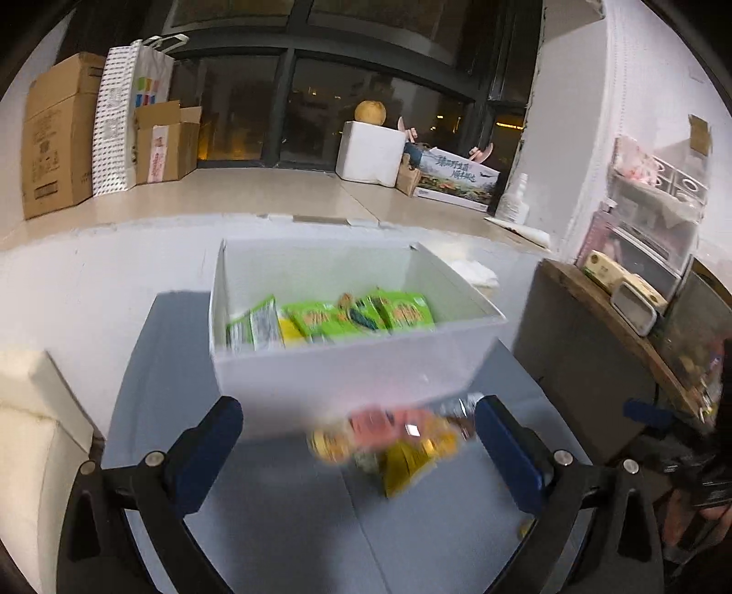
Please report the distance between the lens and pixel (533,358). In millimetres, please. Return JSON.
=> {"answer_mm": 878}
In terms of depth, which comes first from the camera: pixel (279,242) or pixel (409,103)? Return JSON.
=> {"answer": "pixel (279,242)"}
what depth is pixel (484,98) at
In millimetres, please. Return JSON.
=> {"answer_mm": 759}
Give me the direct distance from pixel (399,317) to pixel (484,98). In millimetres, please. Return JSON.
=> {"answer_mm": 1019}
